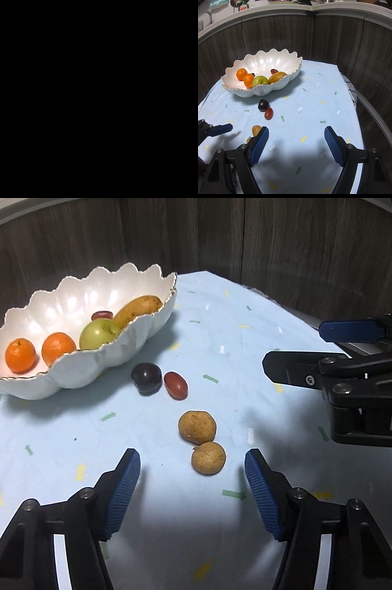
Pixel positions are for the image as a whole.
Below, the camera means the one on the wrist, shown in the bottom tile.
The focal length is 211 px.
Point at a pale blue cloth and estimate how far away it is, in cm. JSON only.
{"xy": [34, 474], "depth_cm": 13.3}
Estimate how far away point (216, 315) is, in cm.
28.1
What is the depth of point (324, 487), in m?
0.122
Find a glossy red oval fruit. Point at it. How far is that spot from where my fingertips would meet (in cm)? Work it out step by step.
Where the fingertips would meet: pixel (192, 453), depth: about 13.1 cm
Glossy red oval fruit: pixel (176, 385), depth: about 18.1 cm
Ahead = object depth - fingertip depth = 18.1 - 13.1 = 5.0 cm
Right of the fingertips: about -1.4 cm
Down from the fingertips: about -4.6 cm
Total distance = sqrt(ahead^2 + right^2 + down^2) = sqrt(5.0^2 + (-1.4)^2 + (-4.6)^2) = 6.9 cm
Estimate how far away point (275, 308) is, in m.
0.285
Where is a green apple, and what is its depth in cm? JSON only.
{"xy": [100, 332], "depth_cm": 18.2}
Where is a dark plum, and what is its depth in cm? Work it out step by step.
Pixel: (146, 378)
Opposite edges: (140, 363), (155, 393)
Span in the image = sqrt((155 - 140)^2 + (393 - 363)^2) = 34 px
Physical span: about 3.0 cm
Distance from the camera = focal length * physical span / span in the image = 211 * 3.0 / 34 = 18.6 cm
